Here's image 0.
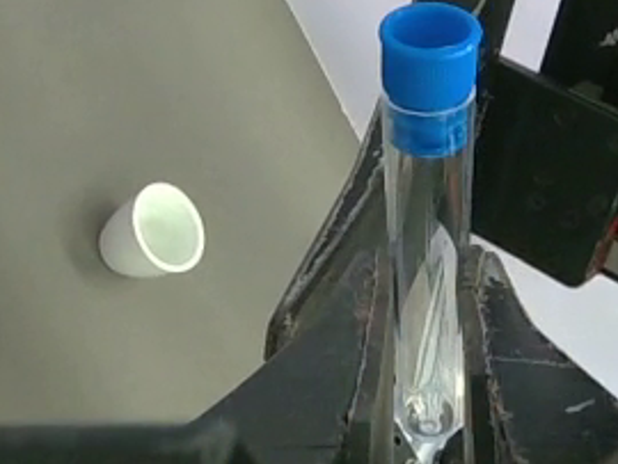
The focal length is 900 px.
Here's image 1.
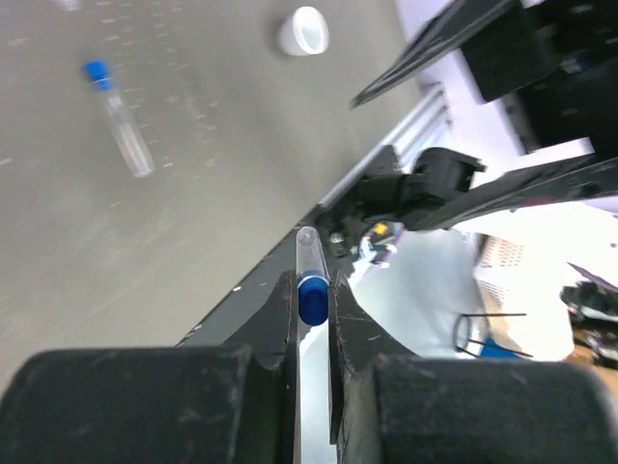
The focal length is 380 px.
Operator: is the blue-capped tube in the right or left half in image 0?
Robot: right
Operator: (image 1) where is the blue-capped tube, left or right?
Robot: left
